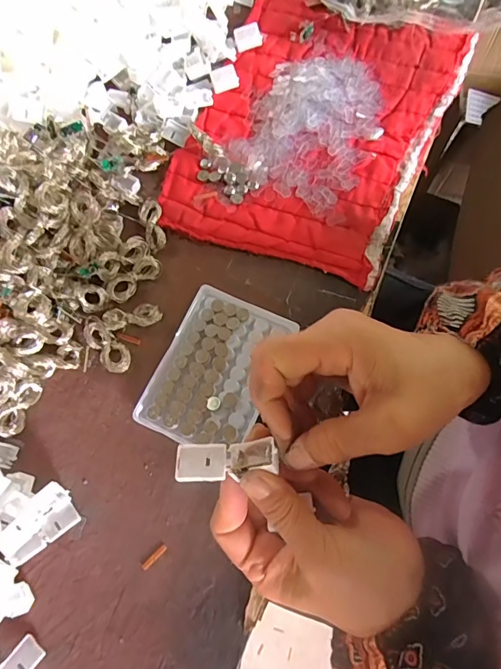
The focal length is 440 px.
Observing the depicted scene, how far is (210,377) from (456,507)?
22.4 cm

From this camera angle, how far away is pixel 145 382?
0.382m

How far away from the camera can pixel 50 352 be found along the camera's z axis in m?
0.380

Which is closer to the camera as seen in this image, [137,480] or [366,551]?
[366,551]

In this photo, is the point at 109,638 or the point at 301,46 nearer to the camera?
the point at 109,638

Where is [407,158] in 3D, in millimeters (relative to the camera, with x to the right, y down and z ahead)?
(148, -167, 421)

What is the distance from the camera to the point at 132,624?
327mm

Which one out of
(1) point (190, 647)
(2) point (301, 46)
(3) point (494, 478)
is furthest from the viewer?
(2) point (301, 46)

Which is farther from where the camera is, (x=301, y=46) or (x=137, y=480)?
(x=301, y=46)

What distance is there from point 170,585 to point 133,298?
23.5 cm

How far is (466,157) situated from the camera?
101.5 cm

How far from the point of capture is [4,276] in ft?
1.109

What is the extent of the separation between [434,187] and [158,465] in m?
1.063

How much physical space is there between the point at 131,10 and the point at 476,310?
1.433ft

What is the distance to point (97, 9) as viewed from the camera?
43.3cm

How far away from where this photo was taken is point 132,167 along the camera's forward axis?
0.424 meters

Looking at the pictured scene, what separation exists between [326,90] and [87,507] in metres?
0.435

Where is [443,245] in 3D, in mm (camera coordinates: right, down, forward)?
(367, -169, 847)

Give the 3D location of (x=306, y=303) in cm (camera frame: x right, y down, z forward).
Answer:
(4.9, -2.7, 38.7)

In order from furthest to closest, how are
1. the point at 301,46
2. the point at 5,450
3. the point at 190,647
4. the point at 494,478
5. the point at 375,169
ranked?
the point at 301,46, the point at 375,169, the point at 5,450, the point at 190,647, the point at 494,478

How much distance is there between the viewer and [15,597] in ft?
1.060

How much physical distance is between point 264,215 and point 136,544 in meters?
0.297

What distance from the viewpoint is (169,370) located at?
369 millimetres
